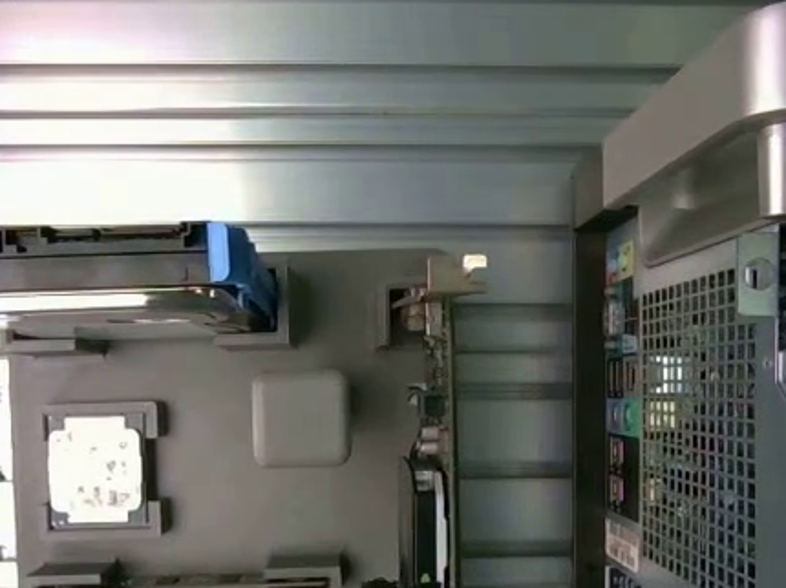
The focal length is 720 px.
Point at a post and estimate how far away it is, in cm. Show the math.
Position in the image: (300, 417)
Opposite edges: (251, 419), (350, 419)
Size in pixels = 350 - 251 = 99 px
True size ~ 2.9 cm
Distance from the camera = focal length * true size / size in pixels = 720 * 2.9 / 99 = 21.1 cm
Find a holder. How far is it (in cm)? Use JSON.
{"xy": [234, 523], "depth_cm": 35.5}
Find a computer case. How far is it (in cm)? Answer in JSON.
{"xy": [699, 420], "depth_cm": 25.5}
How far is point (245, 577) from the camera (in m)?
0.34
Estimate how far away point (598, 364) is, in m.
0.34
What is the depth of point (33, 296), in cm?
20.6
